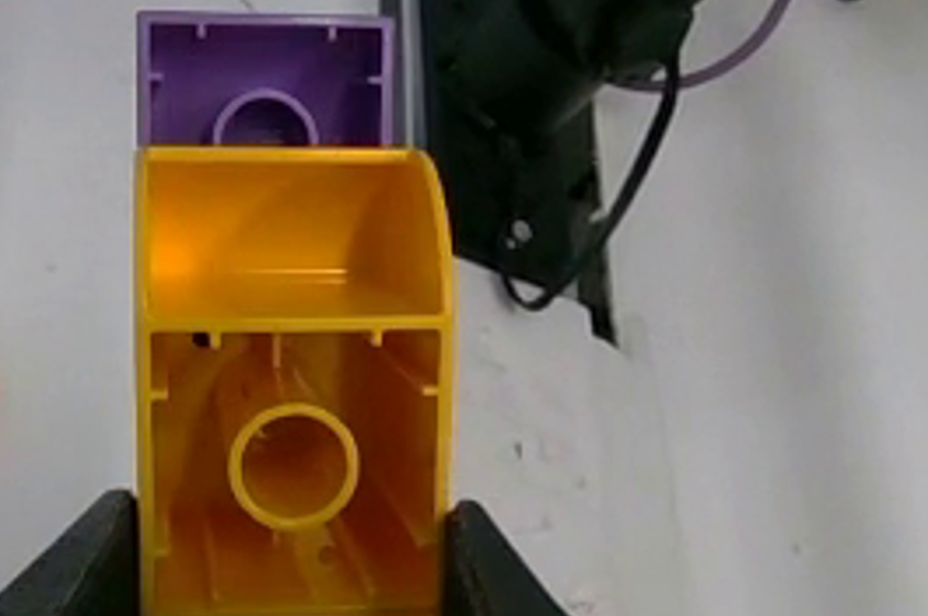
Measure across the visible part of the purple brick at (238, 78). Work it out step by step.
Real size ≈ 3.1 cm
Endpoints: (138, 78), (393, 78)
Size in pixels = 393 − 138 = 255 px
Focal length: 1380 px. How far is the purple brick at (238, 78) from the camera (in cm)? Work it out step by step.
Depth = focal length × real size ÷ size in pixels = 1380 × 3.1 ÷ 255 = 16.8 cm
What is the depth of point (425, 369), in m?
0.14
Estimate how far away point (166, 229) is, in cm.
14.9
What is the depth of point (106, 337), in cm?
48.2
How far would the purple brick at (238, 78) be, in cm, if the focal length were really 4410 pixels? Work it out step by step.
Depth = focal length × real size ÷ size in pixels = 4410 × 3.1 ÷ 255 = 53.6 cm
